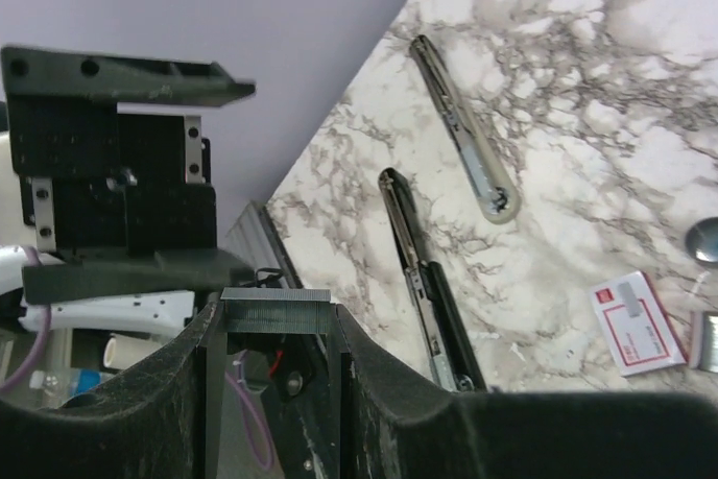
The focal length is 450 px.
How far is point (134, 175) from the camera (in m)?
0.245
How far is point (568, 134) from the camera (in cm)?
40.8
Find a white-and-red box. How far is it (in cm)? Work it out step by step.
Location: (628, 310)
Opposite edges: (616, 278), (654, 370)
Apparent span = sqrt((654 - 616)^2 + (370 - 278)^2) = 100 px
Real span ≈ 6.7 cm
Distance = focal length * real span / apparent span = 450 * 6.7 / 100 = 30.1 cm
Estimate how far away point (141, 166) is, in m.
0.248
